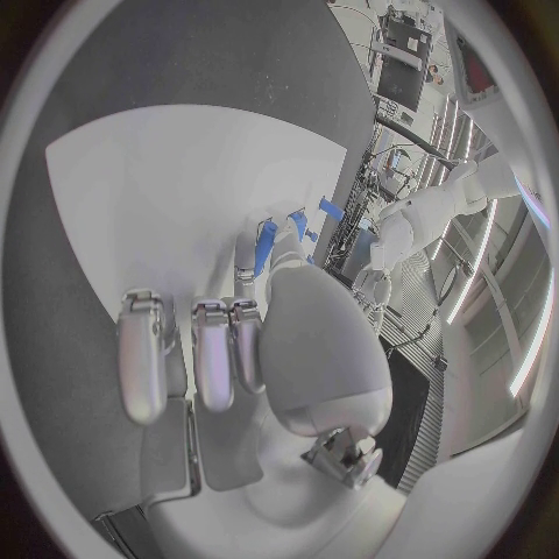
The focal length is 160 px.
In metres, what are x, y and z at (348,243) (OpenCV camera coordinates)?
(0.431, -0.166, 0.841)

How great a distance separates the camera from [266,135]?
0.101 m

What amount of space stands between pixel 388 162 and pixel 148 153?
3.842 feet

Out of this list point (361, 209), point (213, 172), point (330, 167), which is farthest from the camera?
point (361, 209)

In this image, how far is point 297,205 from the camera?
191mm

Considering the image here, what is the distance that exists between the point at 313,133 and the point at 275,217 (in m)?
0.096

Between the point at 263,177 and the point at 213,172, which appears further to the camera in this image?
the point at 263,177

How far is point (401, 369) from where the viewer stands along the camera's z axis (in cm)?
100.9

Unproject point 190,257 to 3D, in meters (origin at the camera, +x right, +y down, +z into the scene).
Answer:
(-0.058, -0.012, 0.098)

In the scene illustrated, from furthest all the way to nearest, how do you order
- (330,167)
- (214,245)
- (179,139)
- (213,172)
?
(330,167) → (214,245) → (213,172) → (179,139)

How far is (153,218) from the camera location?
0.066 meters

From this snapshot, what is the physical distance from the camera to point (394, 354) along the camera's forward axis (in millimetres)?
1082

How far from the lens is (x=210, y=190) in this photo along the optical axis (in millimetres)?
88

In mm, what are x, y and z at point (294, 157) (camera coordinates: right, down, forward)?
(20, -99, 140)

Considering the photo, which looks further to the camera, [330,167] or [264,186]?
[330,167]

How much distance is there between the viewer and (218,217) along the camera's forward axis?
0.103 metres

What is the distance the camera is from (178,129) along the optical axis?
0.055m

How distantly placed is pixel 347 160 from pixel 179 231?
39.0 centimetres

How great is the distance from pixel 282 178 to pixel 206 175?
0.271 feet

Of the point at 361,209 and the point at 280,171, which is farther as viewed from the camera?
the point at 361,209

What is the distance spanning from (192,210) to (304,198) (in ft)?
0.509

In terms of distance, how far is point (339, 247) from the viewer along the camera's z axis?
834mm
